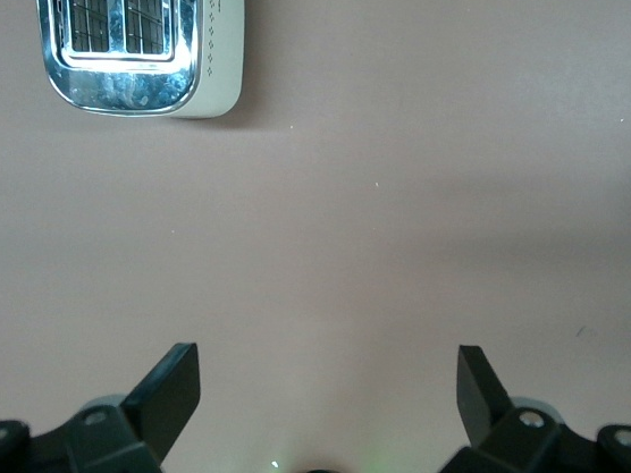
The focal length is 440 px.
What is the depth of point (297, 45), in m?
0.579
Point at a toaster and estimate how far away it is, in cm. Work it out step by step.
Pixel: (141, 5)
Opposite edges: (40, 23), (243, 23)
Apparent size = 243 - 40 = 203 px
True size ≈ 20.7 cm
Distance = focal length · true size / apparent size = 440 · 20.7 / 203 = 44.9 cm
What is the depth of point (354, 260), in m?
0.631
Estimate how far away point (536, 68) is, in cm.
58.1
